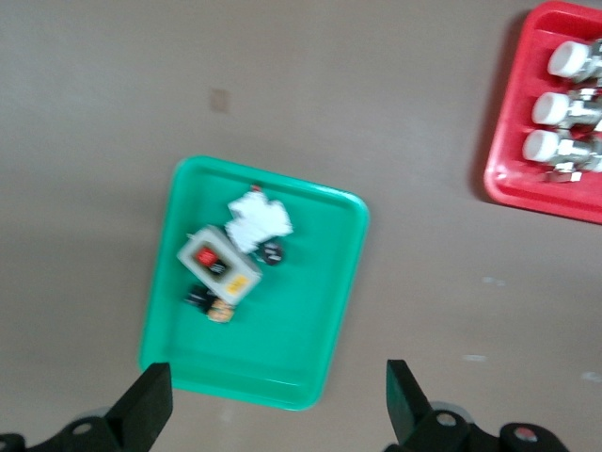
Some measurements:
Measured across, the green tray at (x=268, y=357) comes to 0.27 meters.
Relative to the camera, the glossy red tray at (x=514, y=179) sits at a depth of 0.52 meters.
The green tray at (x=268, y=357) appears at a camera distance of 0.55 meters.
